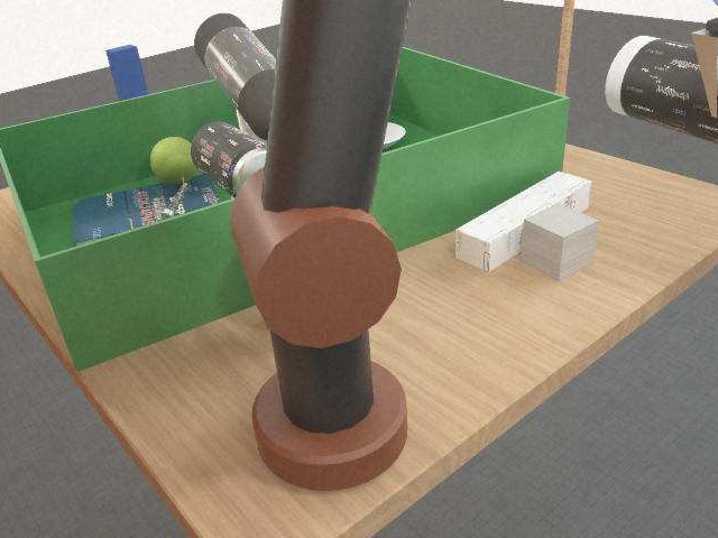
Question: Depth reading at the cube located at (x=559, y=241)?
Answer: It's 65.6 cm away.

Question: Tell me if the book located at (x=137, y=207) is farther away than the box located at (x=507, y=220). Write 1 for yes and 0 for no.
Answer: 1

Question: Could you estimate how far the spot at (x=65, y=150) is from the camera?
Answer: 89.0 cm from the camera.

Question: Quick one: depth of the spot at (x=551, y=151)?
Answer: About 80.6 cm from the camera.

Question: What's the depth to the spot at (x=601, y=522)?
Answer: I'd estimate 137.7 cm.

